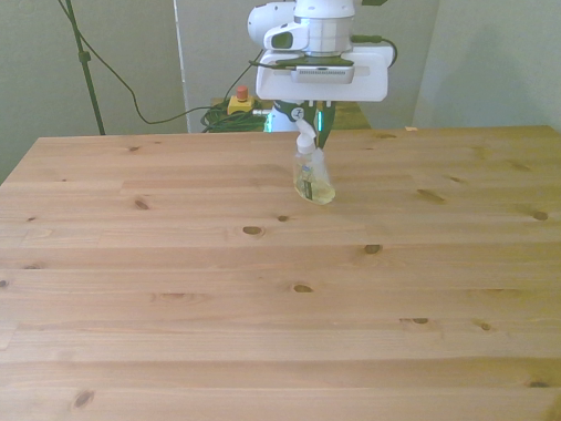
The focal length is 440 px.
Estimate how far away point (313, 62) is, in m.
0.64
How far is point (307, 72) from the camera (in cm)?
66.0
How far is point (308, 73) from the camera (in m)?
0.66
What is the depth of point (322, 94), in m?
0.67
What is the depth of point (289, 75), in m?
0.66
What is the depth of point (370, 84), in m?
0.65
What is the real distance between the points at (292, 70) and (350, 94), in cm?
9.4
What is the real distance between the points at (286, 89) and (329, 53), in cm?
8.3
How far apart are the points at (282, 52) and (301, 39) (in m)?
0.04
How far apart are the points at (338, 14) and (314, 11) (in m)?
0.03
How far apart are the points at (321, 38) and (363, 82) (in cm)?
9.8
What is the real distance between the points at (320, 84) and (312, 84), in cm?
1.1
